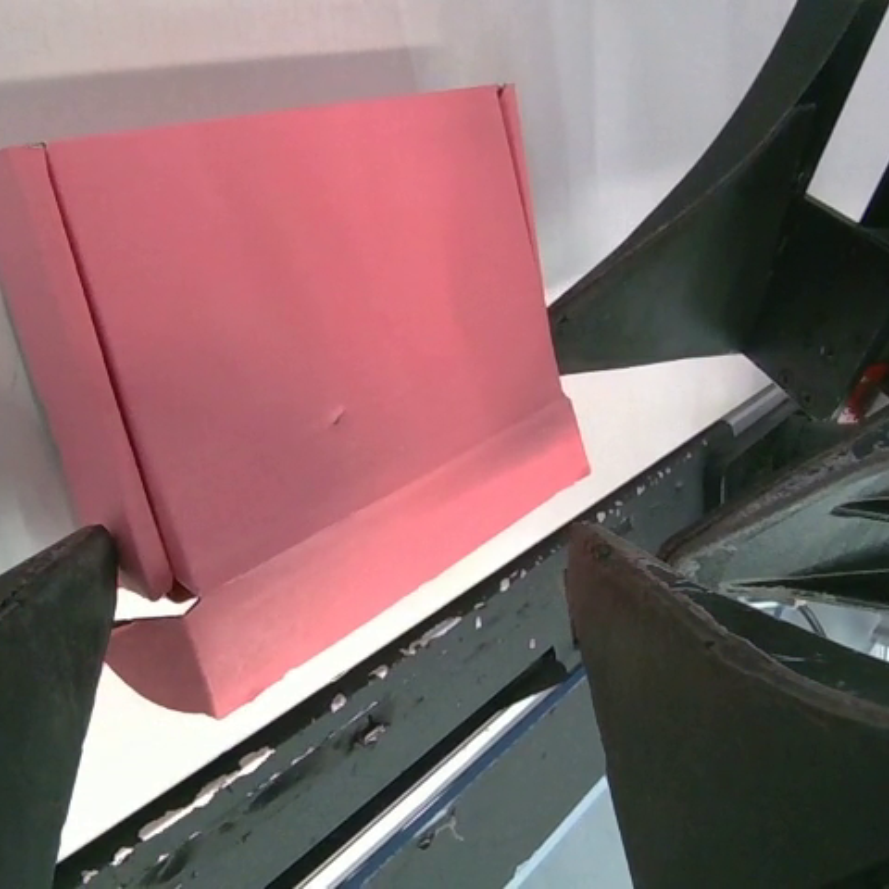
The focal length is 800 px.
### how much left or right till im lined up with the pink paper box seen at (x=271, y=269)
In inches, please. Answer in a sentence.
The side-to-side move that centers the gripper on the pink paper box seen at (x=271, y=269) is 0.5 inches to the left.

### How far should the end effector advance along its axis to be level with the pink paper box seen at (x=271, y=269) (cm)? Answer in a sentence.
Along where the gripper points, the separation between its tips and the pink paper box seen at (x=271, y=269) is 4.0 centimeters.

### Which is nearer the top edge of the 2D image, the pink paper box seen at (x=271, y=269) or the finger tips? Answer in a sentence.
The pink paper box seen at (x=271, y=269) is nearer the top of the 2D image than the finger tips.

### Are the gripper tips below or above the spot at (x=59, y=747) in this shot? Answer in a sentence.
The gripper tips appear above the spot at (x=59, y=747) in the shot.

